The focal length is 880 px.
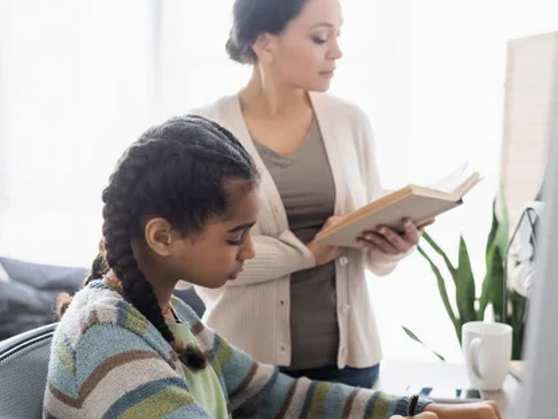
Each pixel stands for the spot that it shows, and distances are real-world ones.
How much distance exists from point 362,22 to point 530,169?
3.71 feet

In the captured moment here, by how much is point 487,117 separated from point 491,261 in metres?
0.93

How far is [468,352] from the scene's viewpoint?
4.82 feet

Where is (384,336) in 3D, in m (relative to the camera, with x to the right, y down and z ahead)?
(0.47, 0.56, 3.91)

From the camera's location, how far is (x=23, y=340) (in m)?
1.10

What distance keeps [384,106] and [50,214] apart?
172 centimetres

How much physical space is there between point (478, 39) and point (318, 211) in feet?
7.30

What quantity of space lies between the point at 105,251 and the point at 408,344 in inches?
113

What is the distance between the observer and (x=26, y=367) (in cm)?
107

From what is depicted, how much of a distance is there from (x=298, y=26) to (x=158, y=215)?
73 centimetres

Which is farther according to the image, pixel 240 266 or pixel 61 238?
pixel 61 238

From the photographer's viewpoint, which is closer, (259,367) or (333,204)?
(259,367)

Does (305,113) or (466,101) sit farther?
(466,101)

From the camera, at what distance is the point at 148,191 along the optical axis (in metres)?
1.10

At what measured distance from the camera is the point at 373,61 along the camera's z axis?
3.89 m

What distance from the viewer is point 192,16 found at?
13.3ft

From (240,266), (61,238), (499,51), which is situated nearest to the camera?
(240,266)

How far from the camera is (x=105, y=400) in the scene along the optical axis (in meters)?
0.91

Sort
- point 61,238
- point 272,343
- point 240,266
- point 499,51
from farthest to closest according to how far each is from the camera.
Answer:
point 61,238 > point 499,51 > point 272,343 > point 240,266

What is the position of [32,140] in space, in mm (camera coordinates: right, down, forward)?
(-1207, -339, 4332)

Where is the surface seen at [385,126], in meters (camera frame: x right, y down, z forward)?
(0.47, -0.36, 3.87)

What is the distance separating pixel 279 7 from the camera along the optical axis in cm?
172

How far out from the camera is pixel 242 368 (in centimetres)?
134
